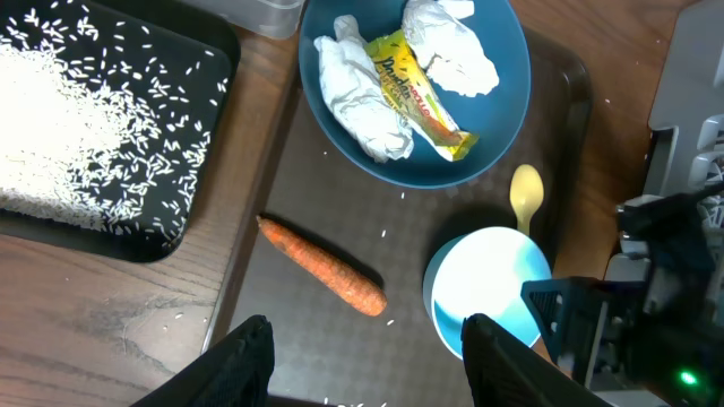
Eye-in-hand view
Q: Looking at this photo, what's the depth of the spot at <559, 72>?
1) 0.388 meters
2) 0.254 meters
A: 1)
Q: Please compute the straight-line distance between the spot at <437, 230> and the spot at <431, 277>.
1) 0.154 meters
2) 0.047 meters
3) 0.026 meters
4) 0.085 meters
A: 2)
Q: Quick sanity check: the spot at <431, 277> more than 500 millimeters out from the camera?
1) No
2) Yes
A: 1)
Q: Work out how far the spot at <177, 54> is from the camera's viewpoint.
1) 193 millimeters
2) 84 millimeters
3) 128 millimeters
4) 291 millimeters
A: 4)
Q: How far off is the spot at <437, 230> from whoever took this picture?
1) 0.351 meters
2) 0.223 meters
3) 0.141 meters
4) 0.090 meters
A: 1)
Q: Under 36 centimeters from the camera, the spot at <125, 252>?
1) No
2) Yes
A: 2)
